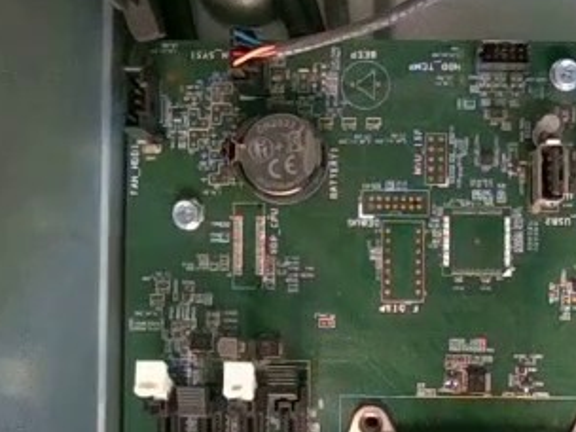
Question: Say how far pixel (x=33, y=285) is from the green motherboard near (x=372, y=298). Tell me briefly.
Answer: 7.7 centimeters

Question: What's the straight distance from pixel (x=571, y=362) over to pixel (x=338, y=46)? Answer in a sentence.
Answer: It's about 9.9 centimeters.

Question: How far away does the green motherboard near (x=372, y=298) sit from the point where this was shot? Tell me briefly.
Answer: Estimated at 18.6 centimeters.

Question: From the camera, how far is pixel (x=402, y=364)? Tell me briefly.
Answer: Approximately 18.3 centimeters.

